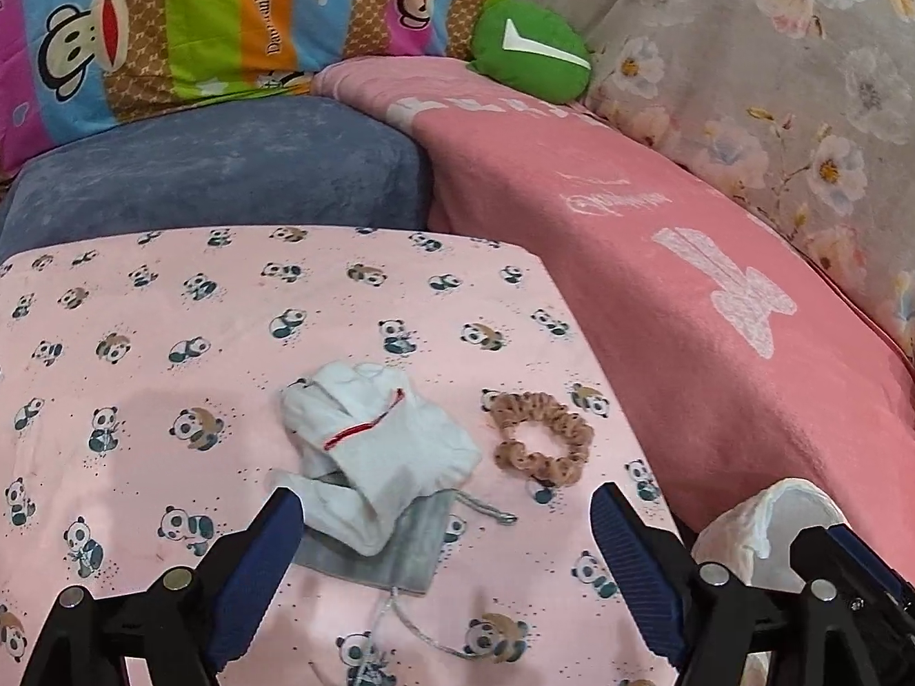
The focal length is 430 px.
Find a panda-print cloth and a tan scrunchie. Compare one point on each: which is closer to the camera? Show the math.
Panda-print cloth: pixel (145, 445), depth ≈ 21.5 cm
Tan scrunchie: pixel (508, 410), depth ≈ 28.7 cm
Compare the depths: 21.5 < 28.7
Closer to the camera: panda-print cloth
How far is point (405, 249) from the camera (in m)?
0.403
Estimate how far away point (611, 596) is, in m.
0.223
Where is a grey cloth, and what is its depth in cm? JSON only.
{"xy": [267, 161], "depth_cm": 51.9}
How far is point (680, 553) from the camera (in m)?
0.079
